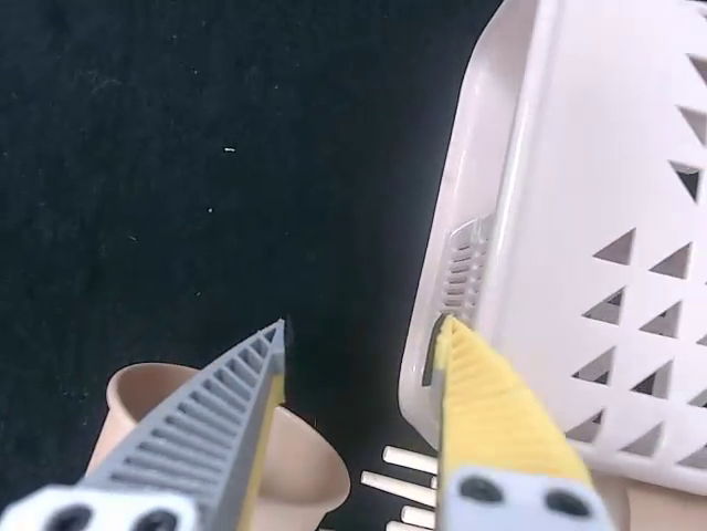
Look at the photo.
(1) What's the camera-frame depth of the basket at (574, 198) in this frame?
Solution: 12.7cm from the camera.
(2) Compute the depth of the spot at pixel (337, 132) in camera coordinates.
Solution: About 19.7cm from the camera.
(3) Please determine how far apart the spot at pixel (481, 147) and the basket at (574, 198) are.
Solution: Just about 7.3cm.
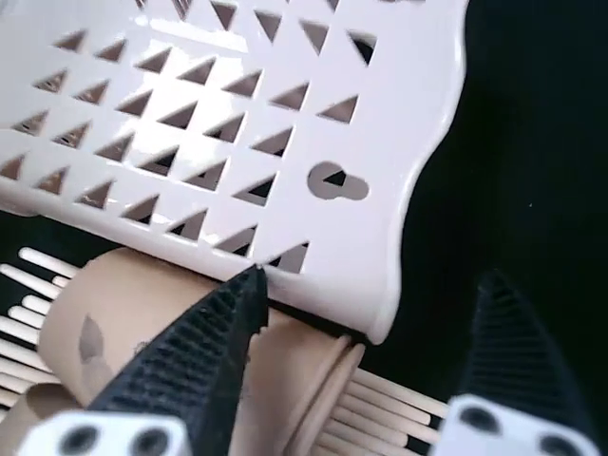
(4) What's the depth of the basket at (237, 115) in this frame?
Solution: 14.9cm from the camera.
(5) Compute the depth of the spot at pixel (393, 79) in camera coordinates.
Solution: About 15.2cm from the camera.
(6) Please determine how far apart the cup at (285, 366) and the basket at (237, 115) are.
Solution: Just about 8.5cm.
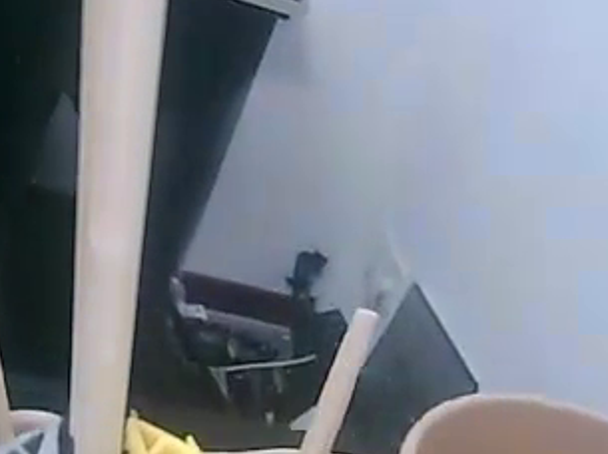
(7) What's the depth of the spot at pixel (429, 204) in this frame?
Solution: 131.9cm from the camera.
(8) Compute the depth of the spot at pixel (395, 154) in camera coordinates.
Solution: About 144.0cm from the camera.
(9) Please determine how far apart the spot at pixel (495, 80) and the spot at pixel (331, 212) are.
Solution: Just about 42.3cm.
